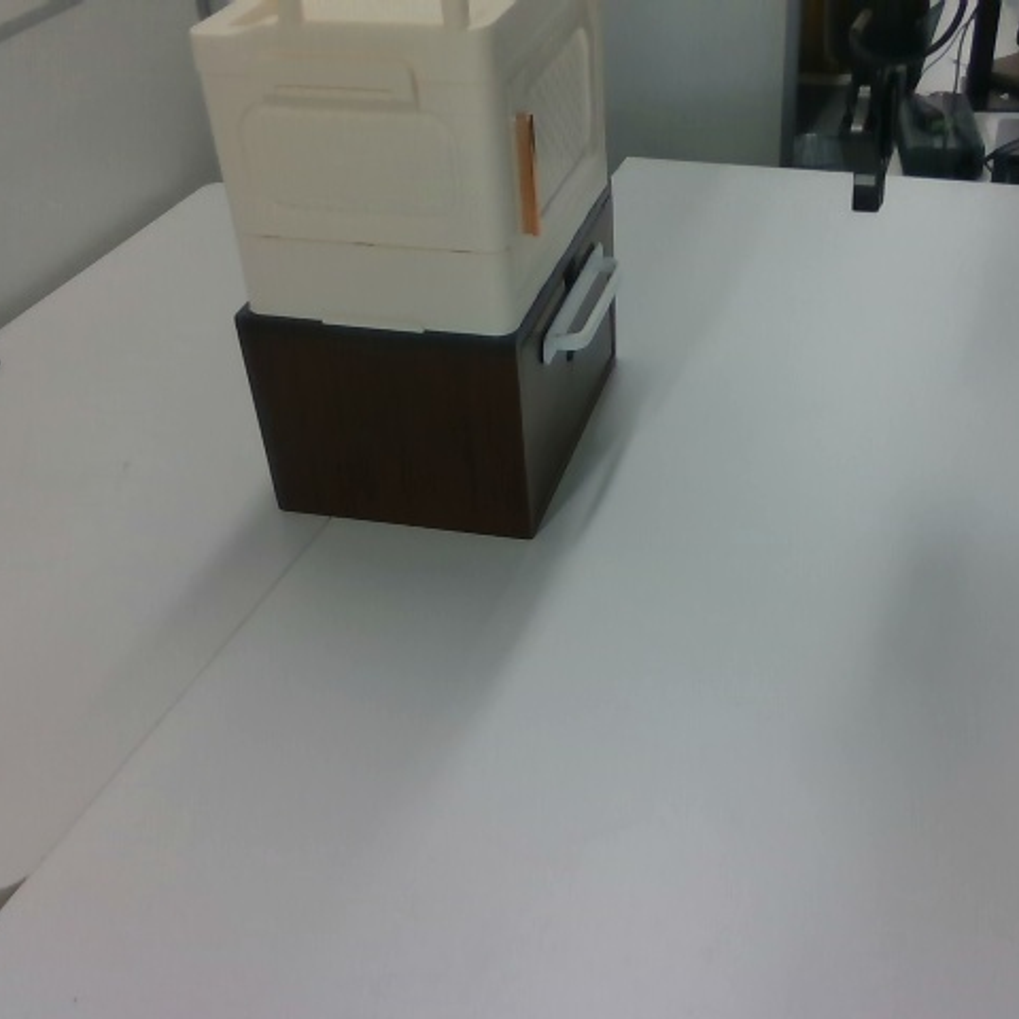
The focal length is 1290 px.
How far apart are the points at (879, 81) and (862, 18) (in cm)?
4.9
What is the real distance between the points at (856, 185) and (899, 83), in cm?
8.2
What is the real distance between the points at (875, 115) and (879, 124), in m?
0.01
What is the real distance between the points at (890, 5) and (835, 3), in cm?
4.0
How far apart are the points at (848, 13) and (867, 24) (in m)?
0.02
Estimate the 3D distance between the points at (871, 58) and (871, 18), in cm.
2.8
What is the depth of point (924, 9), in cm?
92.9
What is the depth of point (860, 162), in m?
1.00
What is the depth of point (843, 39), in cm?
94.7
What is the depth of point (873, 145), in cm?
96.1
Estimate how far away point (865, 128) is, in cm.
95.4
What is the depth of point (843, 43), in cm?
94.9
